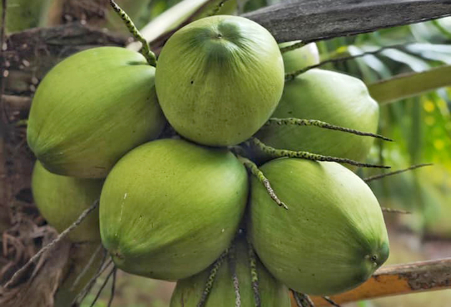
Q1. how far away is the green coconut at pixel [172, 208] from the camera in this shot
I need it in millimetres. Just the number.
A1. 1067

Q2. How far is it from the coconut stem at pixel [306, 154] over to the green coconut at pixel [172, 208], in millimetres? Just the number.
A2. 199

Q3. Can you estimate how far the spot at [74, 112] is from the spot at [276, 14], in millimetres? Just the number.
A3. 341

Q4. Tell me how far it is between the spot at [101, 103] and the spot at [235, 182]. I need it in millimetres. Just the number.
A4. 219

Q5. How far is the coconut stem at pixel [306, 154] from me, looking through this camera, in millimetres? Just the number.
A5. 1120

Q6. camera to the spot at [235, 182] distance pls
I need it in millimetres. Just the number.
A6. 1121

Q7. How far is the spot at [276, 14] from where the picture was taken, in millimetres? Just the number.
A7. 1249

